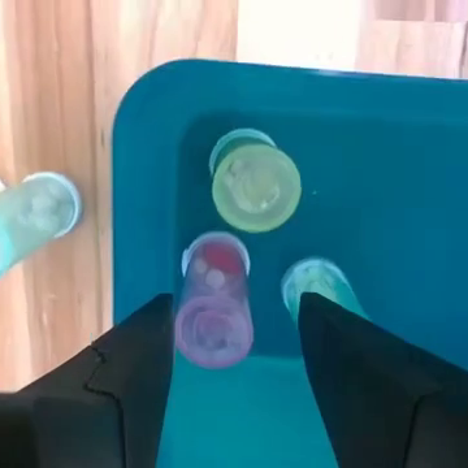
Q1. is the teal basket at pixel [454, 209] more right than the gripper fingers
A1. Yes

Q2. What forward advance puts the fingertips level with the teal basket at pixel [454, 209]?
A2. Approx. 6.4cm

